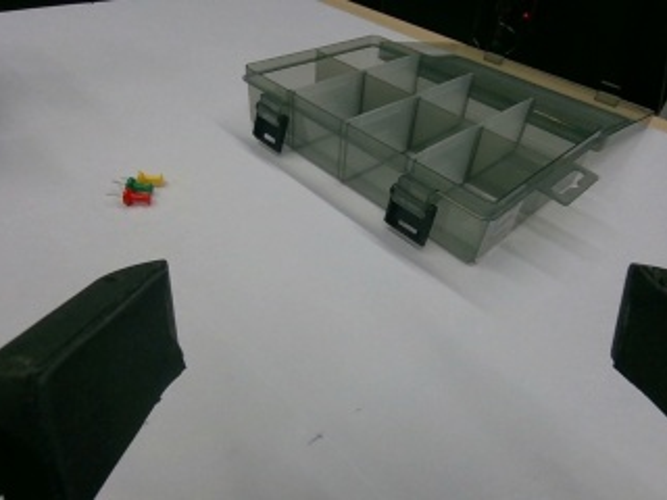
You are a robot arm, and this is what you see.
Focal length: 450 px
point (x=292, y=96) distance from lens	27.3 cm.
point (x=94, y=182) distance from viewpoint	26.6 cm.
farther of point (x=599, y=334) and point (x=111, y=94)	Point (x=111, y=94).
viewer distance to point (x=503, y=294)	21.9 cm.
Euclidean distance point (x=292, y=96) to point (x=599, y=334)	20.9 cm.
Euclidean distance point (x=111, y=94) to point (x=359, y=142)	21.7 cm.
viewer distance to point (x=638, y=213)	27.6 cm.
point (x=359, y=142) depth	24.7 cm.
